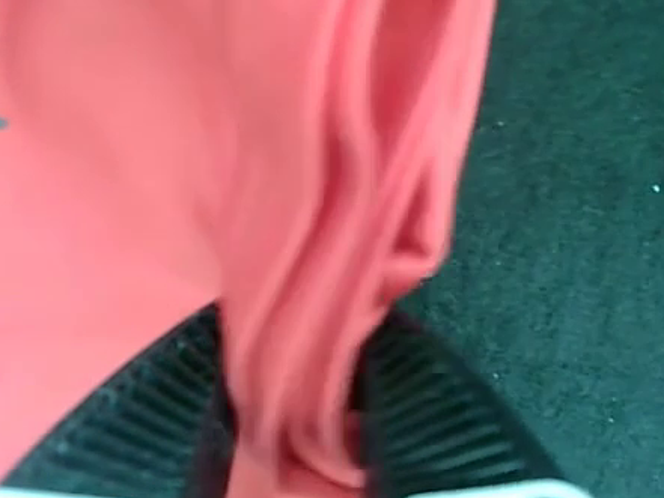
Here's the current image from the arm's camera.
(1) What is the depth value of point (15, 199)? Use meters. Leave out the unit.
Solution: 0.152
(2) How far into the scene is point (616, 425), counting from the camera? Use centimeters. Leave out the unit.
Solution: 18.1
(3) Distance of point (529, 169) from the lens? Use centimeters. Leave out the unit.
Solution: 15.4
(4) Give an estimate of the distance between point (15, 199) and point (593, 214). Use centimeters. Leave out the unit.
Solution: 13.1
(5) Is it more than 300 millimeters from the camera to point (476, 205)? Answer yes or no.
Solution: no
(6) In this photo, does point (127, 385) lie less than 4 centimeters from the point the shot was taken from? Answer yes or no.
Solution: no
